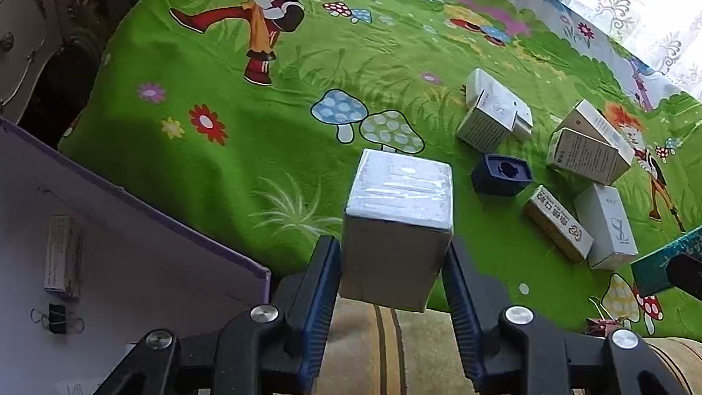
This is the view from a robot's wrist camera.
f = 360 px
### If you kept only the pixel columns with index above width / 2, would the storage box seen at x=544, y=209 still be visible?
yes

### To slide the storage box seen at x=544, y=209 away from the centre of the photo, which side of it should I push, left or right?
left

